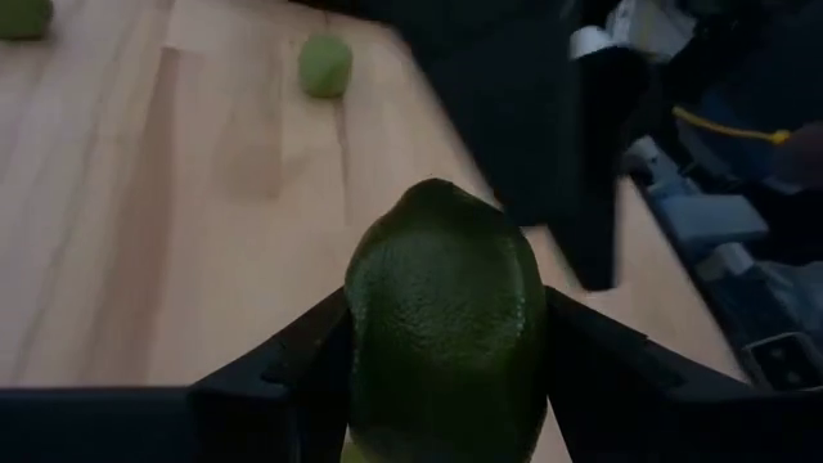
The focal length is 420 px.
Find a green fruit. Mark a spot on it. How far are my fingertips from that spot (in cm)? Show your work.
Where the fingertips would meet: at (453, 308), depth ≈ 11.0 cm
Green fruit: at (327, 58), depth ≈ 34.4 cm
Ahead = object depth − fingertip depth = 34.4 − 11.0 = 23.4 cm
Right of the fingertips ≈ -8.2 cm
Down from the fingertips ≈ -16.5 cm
Straight-line distance = √(ahead² + right² + down²) = √(23.4² + (-8.2)² + (-16.5)²) = 29.8 cm
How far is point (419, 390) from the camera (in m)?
0.083
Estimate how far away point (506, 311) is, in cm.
8.5
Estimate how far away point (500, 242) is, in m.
0.091
